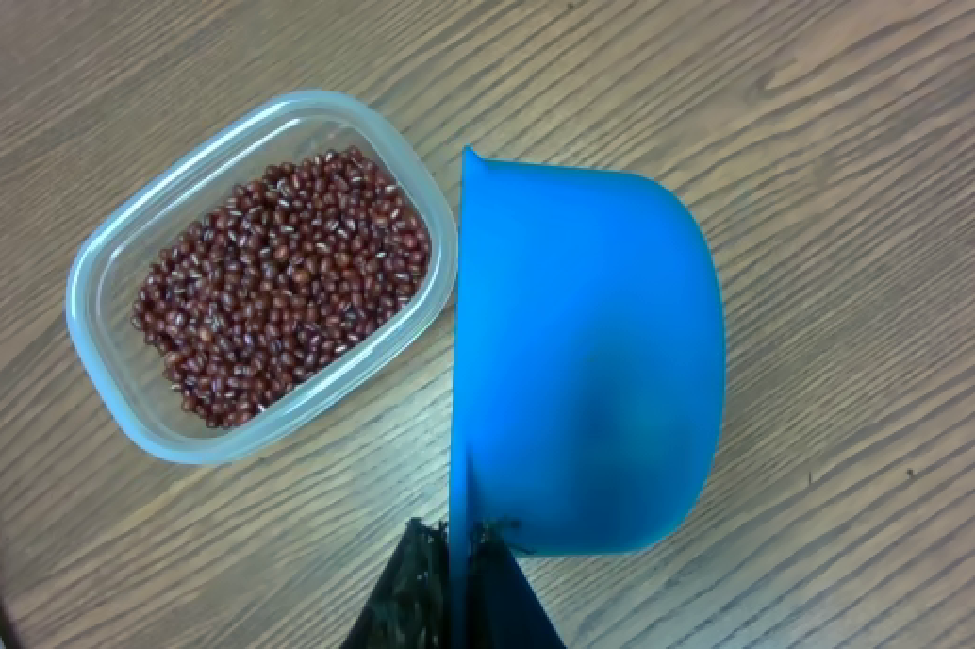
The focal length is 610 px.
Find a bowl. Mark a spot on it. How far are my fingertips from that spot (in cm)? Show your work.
Where the fingertips would meet: pixel (466, 561), depth: about 9.5 cm
Bowl: pixel (312, 121), depth: about 26.1 cm
Forward = object depth - fingertip depth = 26.1 - 9.5 = 16.6 cm
Right of the fingertips: about -6.6 cm
Down from the fingertips: about -12.7 cm
Total distance = sqrt(forward^2 + right^2 + down^2) = sqrt(16.6^2 + (-6.6)^2 + (-12.7)^2) = 21.9 cm
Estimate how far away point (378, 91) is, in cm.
32.6
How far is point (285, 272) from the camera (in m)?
0.270
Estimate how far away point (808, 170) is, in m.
0.295
